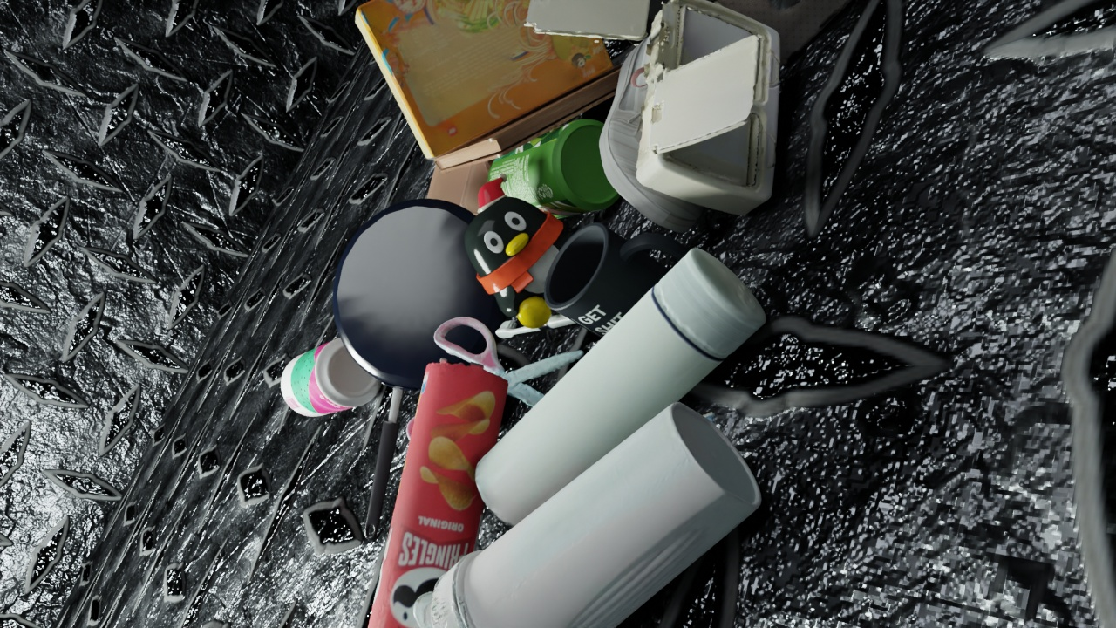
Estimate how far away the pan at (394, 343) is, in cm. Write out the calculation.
Edge pixels: (441, 200), (371, 538)
True span parallel to the image plane ≈ 35.4 cm
Span in the image = √((441 - 371)² + (538 - 200)²) = 345 px
Focal length ≈ 800 px
Distance from the camera = focal length · true span / span in the image = 800 · 35.4 / 345 = 82.1 cm
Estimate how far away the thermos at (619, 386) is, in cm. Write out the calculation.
Edge pixels: (496, 517), (737, 276)
True span parallel to the image plane ≈ 23.1 cm
Span in the image = √((737 - 496)² + (517 - 276)²) = 341 px
Distance from the camera = focal length · true span / span in the image = 800 · 23.1 / 341 = 54.2 cm
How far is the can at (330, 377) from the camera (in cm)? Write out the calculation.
Edge pixels: (285, 402), (361, 367)
True span parallel to the image plane ≈ 11.0 cm
Span in the image = √((361 - 285)² + (402 - 367)²) = 84 px
Distance from the camera = focal length · true span / span in the image = 800 · 11.0 / 84 = 104.8 cm
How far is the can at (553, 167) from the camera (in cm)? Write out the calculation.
Edge pixels: (488, 179), (608, 179)
True span parallel to the image plane ≈ 11.6 cm
Span in the image = 608 - 488 = 120 px
Distance from the camera = focal length · true span / span in the image = 800 · 11.6 / 120 = 77.3 cm
